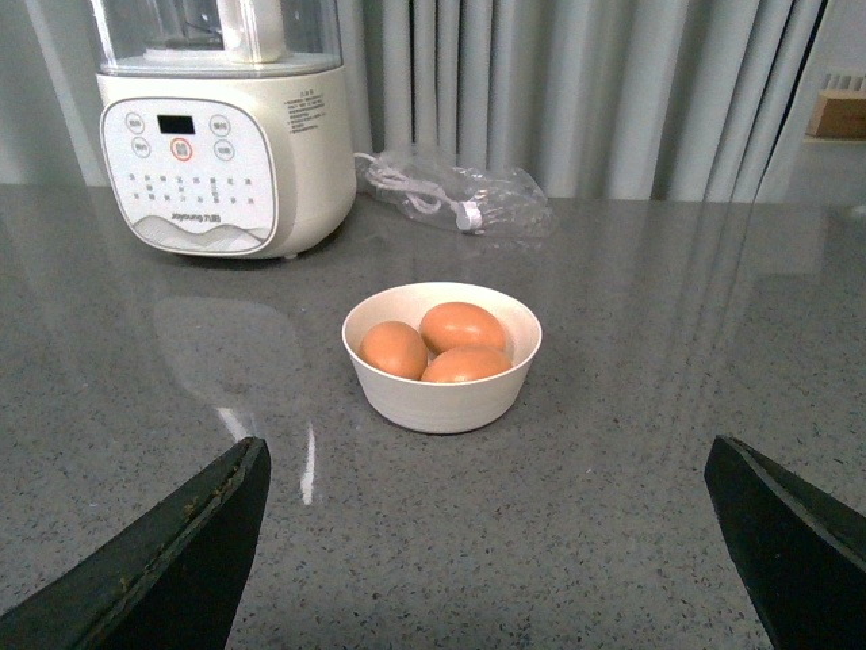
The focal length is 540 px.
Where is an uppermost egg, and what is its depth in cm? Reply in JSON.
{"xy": [452, 324], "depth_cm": 34.8}
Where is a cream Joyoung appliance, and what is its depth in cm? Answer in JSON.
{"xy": [226, 138], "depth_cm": 43.3}
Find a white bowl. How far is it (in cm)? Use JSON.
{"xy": [425, 406], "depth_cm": 29.2}
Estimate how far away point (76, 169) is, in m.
0.782
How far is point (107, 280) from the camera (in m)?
0.490
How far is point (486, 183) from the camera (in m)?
0.608
